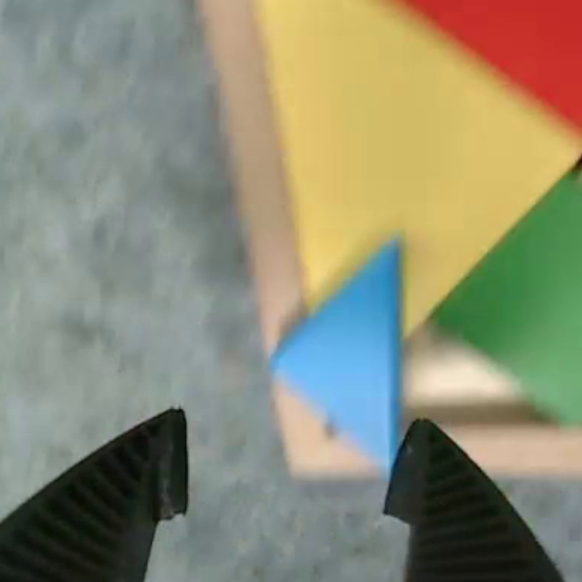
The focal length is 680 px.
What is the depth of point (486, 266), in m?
0.126
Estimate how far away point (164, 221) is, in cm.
15.0
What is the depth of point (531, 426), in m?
0.138
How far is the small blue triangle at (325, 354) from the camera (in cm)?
13.6
